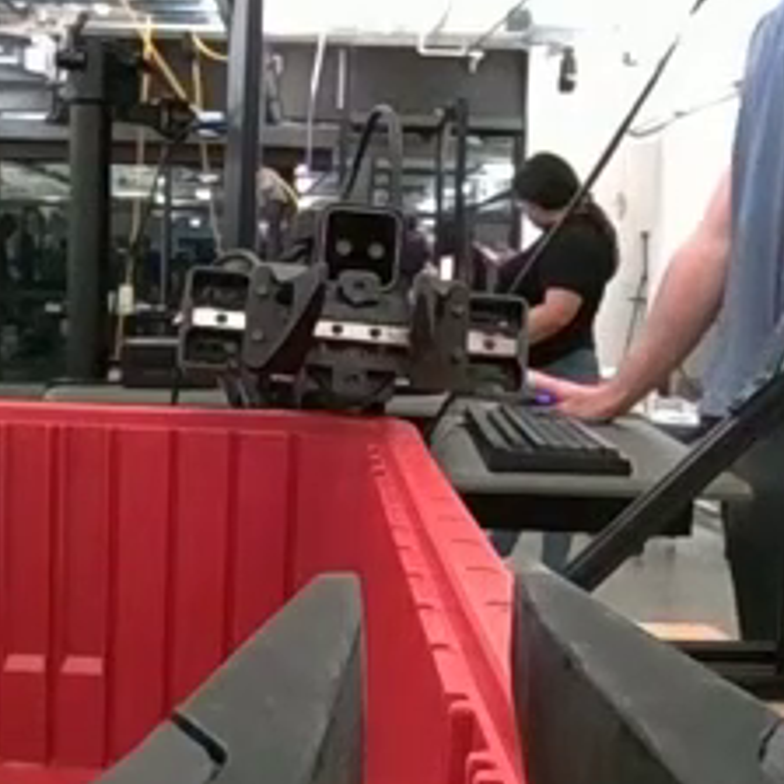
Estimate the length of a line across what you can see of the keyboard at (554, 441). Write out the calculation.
True size: about 15.9 cm
Edge pixels: (474, 441), (603, 441)
Apparent size = 603 - 474 = 129 px
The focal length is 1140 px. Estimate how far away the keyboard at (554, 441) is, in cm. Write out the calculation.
Distance from the camera = focal length * true size / apparent size = 1140 * 15.9 / 129 = 140.5 cm
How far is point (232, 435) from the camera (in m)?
0.62
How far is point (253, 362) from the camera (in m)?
0.58
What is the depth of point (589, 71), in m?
6.37
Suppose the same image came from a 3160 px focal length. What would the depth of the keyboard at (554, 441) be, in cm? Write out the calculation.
Distance from the camera = focal length * true size / apparent size = 3160 * 15.9 / 129 = 389.5 cm
